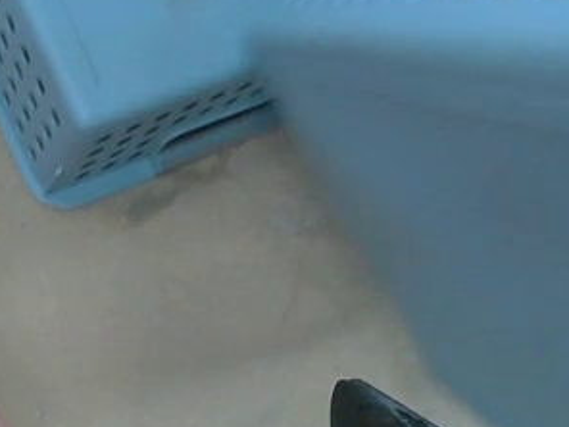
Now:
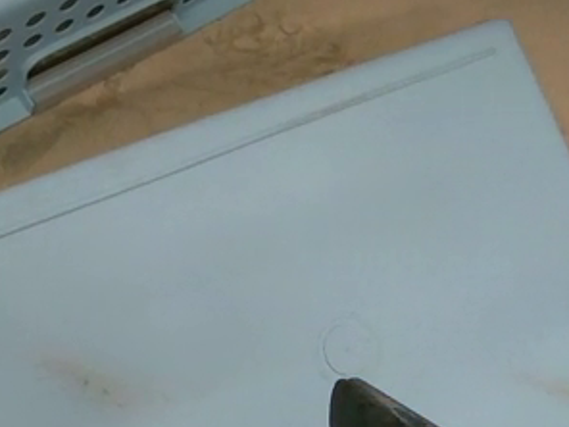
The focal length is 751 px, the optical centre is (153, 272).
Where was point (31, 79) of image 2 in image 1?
[165, 148]
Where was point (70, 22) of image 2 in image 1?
[210, 108]
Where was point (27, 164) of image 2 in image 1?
[147, 217]
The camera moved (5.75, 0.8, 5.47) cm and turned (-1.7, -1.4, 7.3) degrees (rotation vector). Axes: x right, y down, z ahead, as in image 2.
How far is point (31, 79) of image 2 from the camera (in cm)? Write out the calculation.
Same point in image 1: (165, 148)
Lens distortion: small
Corrected for the turn = (165, 148) rotated by (1.7, 1.4, -7.3) degrees = (166, 123)
Parallax in x = 166 − 31 = 135 px
Pixels from centre = 166 − 153 = 13 px
Depth = (focal length × move right − pixels from centre × move ahead) / parallax = (751 × 5.75 − 13 × 5.47) / 135 = (4318.25 − 71.11) / 135 = 4247.14 / 135 = 31.5 cm
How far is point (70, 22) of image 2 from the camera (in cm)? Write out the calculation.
Same point in image 1: (210, 108)
Lens distortion: small
Corrected for the turn = (210, 108) rotated by (1.7, 1.4, -7.3) degrees = (206, 77)
Parallax in x = 206 − 70 = 136 px
Pixels from centre = 206 − 153 = 53 px
Depth = (focal length × move right − pixels from centre × move ahead) / parallax = (751 × 5.75 − 53 × 5.47) / 136 = (4318.25 − 289.91) / 136 = 4028.34 / 136 = 29.6 cm
